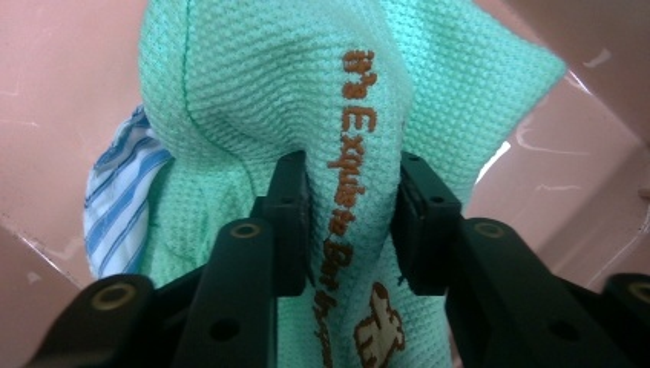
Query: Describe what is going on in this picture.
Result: A black two-fingered gripper is reaching down around a fold of mint-green textured cloth with brown embroidery. The cloth lies in a shiny pinkish bin, and a bit of blue and white striped fabric shows beside it.
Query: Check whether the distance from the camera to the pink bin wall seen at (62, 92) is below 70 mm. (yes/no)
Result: no
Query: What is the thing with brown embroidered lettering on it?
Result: A mint-green textured cloth item
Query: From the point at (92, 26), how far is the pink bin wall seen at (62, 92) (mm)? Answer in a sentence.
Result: That's roughly 26 mm.
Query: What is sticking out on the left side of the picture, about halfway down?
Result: It is a piece of blue and white striped fabric.
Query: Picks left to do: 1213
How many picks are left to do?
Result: 1213 picks
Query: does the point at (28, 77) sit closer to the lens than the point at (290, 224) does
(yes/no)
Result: no
